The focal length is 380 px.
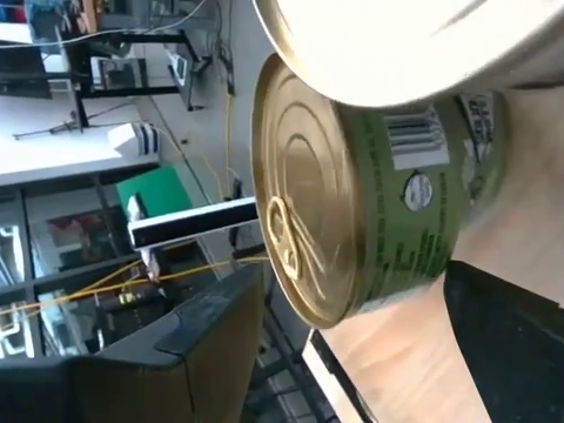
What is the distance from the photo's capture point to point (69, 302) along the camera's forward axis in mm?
3511

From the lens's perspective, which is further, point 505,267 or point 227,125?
point 227,125

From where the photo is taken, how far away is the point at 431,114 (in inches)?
4.01

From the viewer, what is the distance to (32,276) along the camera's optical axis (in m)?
3.593

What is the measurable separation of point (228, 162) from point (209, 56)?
0.841 meters

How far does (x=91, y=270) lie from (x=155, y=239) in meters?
1.833

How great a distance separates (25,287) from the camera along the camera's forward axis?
3.533 m

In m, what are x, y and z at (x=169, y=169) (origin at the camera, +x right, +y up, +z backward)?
(-1.105, 0.416, -3.932)

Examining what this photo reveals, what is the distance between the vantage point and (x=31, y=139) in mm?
4056

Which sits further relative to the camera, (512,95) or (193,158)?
(193,158)

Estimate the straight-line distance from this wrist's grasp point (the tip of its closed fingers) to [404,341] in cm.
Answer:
10.9

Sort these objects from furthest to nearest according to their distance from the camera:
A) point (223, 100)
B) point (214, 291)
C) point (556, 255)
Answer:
point (223, 100)
point (556, 255)
point (214, 291)

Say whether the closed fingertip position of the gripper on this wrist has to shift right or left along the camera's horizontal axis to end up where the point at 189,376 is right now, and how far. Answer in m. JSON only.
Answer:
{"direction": "left", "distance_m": 0.037}

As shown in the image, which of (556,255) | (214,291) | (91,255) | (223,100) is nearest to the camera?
(214,291)

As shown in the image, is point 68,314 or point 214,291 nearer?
point 214,291

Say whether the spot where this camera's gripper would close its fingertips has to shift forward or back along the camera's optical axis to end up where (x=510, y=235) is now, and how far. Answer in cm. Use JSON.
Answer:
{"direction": "forward", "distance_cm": 2.1}

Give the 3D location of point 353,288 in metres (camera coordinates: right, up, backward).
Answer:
(0.019, -0.021, -0.100)

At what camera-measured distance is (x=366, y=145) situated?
0.092m

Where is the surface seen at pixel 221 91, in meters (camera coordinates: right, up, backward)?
(-0.463, 0.941, -3.034)

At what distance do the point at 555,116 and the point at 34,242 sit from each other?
4.392 metres

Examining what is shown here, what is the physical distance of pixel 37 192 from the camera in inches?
163.02

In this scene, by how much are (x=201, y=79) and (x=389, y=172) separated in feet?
11.556

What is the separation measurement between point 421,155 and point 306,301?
2.39 inches

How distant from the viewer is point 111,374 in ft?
0.142

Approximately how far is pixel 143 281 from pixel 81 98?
5.196 feet

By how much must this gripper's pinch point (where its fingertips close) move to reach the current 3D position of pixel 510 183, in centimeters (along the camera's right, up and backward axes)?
(5.7, 2.8, -1.7)

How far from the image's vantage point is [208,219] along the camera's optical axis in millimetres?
2391
